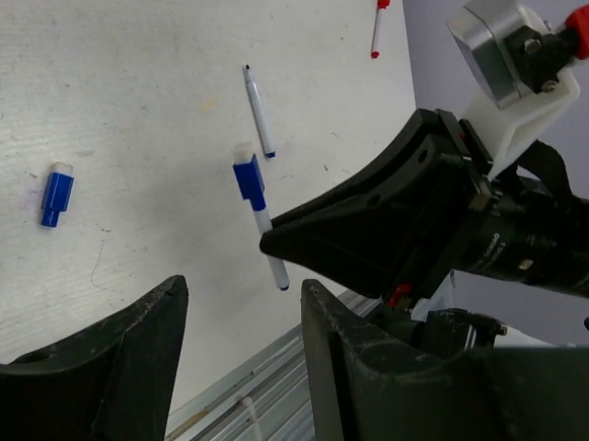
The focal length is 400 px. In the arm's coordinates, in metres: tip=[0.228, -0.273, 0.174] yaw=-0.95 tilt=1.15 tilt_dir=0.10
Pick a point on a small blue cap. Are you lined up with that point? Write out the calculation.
Small blue cap: pixel (60, 182)
Spot straight below the gripper: (67, 271)
Error right in the picture ≈ -0.011 m
Error up in the picture ≈ 0.056 m
Picture right, in the arm's axes = (cos(yaw), sin(yaw)) = (cos(-0.95), sin(-0.95)) = (0.582, -0.813)
Picture up, in the arm's axes = (-sin(yaw), cos(yaw)) = (0.813, 0.582)
Move = error right · picture right + error up · picture up = -0.011 · (0.582, -0.813) + 0.056 · (0.813, 0.582) = (0.039, 0.042) m
Target = tip + move = (0.228, -0.273) + (0.039, 0.042) = (0.267, -0.231) m
Distance to move = √(0.039² + 0.042²) = 0.057 m
Lined up (within 0.02 m)? 0.057 ≥ 0.02, so no
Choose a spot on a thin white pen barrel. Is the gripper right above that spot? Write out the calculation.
Thin white pen barrel: pixel (263, 222)
Spot straight below the gripper: (67, 271)
Error right in the picture ≈ 0.072 m
Error up in the picture ≈ 0.031 m
Picture right, in the arm's axes = (cos(yaw), sin(yaw)) = (cos(-0.95), sin(-0.95)) = (0.582, -0.813)
Picture up, in the arm's axes = (-sin(yaw), cos(yaw)) = (0.813, 0.582)
Move = error right · picture right + error up · picture up = 0.072 · (0.582, -0.813) + 0.031 · (0.813, 0.582) = (0.067, -0.040) m
Target = tip + move = (0.228, -0.273) + (0.067, -0.040) = (0.295, -0.313) m
Distance to move = √(0.067² + (-0.040)²) = 0.078 m
Lined up (within 0.02 m)? 0.078 ≥ 0.02, so no
